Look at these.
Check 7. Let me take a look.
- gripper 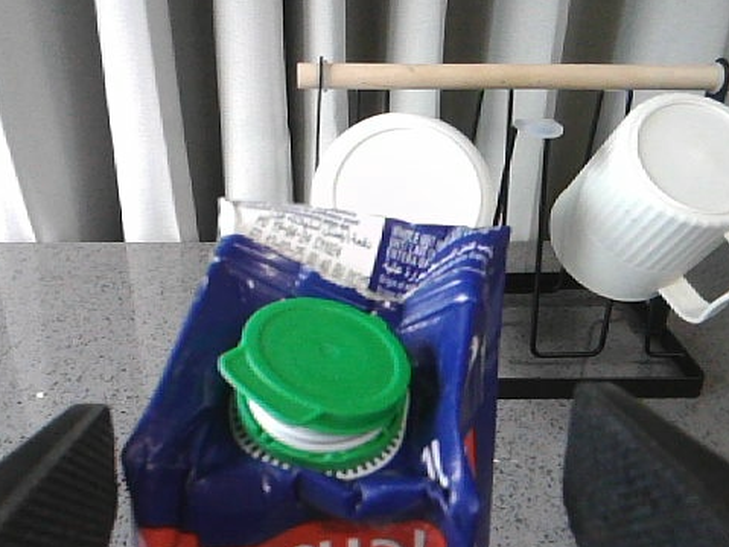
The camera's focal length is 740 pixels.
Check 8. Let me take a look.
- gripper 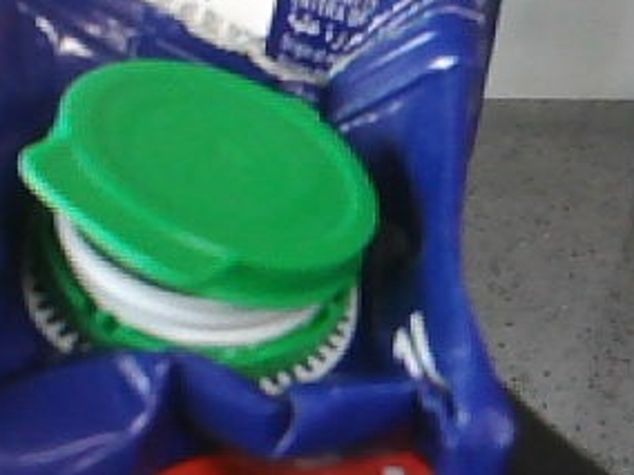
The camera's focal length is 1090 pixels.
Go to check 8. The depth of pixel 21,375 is 3.1 inches.
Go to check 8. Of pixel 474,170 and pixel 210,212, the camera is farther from pixel 474,170.
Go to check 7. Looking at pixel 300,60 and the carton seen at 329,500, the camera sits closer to the carton seen at 329,500.
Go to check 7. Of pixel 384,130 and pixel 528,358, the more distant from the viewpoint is pixel 528,358.
